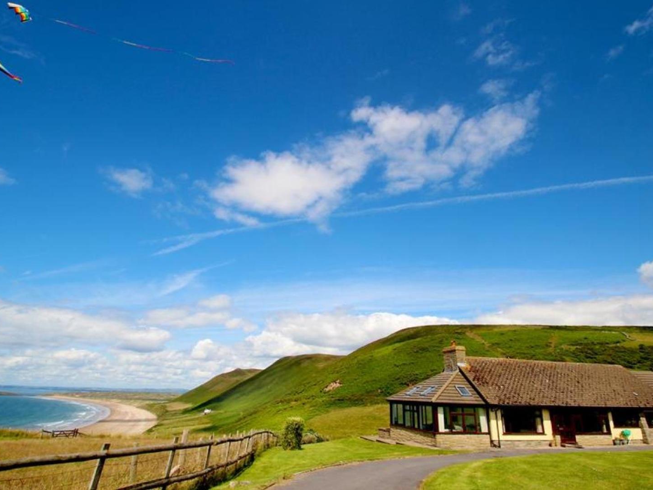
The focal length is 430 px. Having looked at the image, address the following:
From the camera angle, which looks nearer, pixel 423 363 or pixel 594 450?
pixel 594 450

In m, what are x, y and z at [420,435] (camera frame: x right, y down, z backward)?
(7.57, 15.40, -34.68)

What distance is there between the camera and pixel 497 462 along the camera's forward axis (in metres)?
23.2

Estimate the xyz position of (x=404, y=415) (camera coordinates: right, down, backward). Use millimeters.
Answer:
(7090, 15455, -38875)

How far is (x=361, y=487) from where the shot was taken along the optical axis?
53.1 ft

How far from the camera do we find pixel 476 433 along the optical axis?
3318 centimetres

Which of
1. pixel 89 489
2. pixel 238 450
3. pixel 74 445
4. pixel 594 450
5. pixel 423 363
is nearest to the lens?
pixel 89 489

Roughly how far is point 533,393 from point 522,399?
7.56ft

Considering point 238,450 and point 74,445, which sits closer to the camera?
point 238,450

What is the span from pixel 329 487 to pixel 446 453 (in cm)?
1602

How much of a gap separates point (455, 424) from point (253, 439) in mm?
16680

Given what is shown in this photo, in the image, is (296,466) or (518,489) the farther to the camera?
(296,466)

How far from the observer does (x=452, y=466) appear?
71.5 feet

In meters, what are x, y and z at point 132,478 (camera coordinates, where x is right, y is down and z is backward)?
(-5.19, 6.29, -11.75)

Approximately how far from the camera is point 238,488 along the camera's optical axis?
14.6 meters

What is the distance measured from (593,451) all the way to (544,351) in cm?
5194

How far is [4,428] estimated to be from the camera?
2029 inches

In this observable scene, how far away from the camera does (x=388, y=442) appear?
114 feet

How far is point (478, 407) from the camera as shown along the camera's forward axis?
3408 centimetres

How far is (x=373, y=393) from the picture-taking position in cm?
6443

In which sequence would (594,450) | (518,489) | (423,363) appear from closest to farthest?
(518,489), (594,450), (423,363)

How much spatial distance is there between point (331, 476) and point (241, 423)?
187 feet

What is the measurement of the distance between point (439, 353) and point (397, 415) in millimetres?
39382
